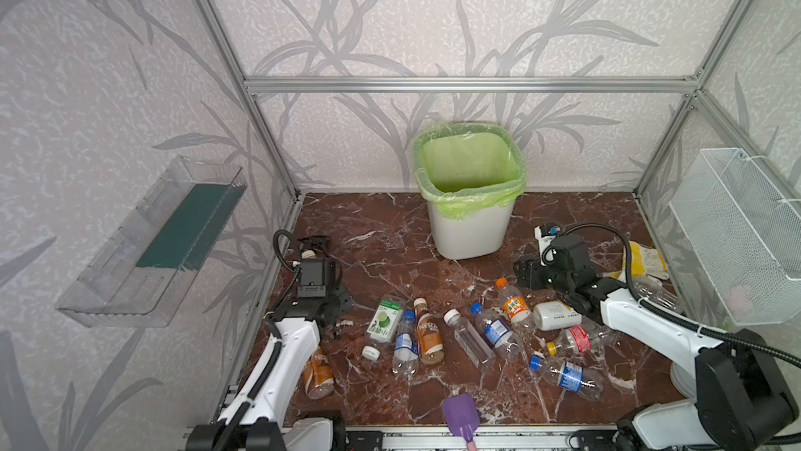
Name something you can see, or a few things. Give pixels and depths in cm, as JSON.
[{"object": "white trash bin", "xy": [474, 236], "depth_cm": 103.5}, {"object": "purple pink silicone spatula", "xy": [461, 412], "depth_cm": 79.3}, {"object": "white wire mesh basket", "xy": [767, 265], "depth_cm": 63.9}]
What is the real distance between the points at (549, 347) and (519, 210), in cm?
47.3
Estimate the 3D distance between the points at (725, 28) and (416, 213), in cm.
93.1
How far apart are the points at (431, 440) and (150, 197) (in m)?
0.736
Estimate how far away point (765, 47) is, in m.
0.796
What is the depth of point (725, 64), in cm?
90.7
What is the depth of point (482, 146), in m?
1.002
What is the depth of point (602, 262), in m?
1.061
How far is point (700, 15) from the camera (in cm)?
86.3
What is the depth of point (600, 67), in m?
0.970
